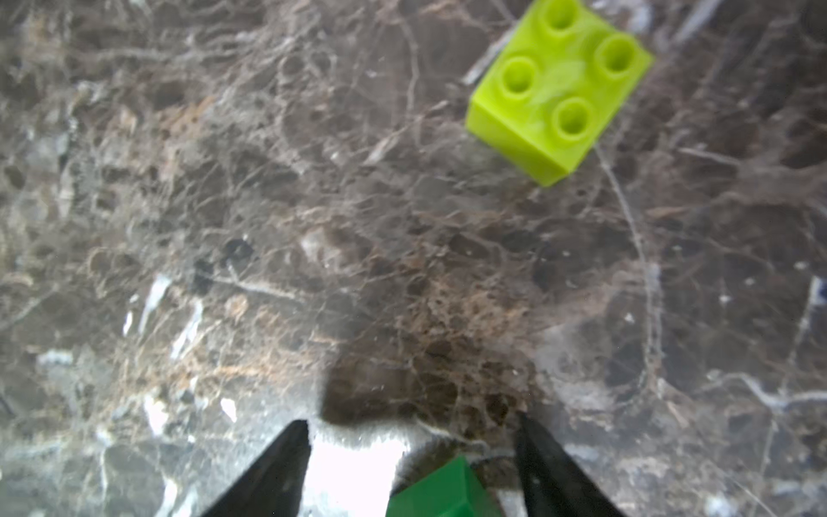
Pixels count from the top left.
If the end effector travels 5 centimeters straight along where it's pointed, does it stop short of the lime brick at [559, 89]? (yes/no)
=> no
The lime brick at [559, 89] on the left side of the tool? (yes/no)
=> no
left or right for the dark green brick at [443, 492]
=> right
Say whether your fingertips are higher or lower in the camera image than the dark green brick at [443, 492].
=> higher
